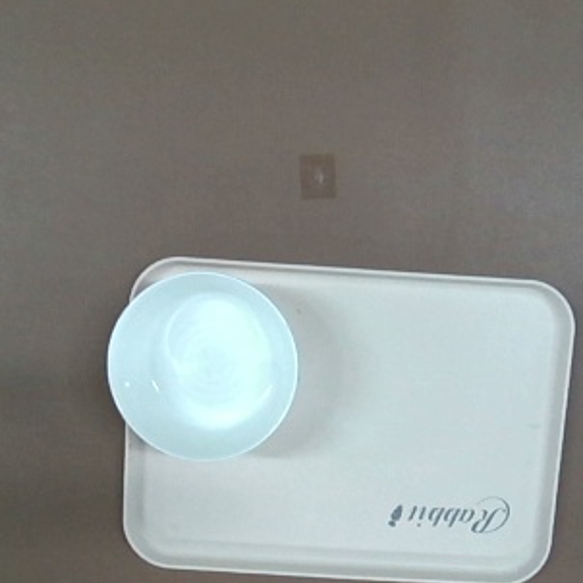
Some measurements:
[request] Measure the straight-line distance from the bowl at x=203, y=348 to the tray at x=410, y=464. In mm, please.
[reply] They're about 167 millimeters apart.
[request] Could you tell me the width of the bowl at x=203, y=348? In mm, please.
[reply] 118 millimeters, roughly.
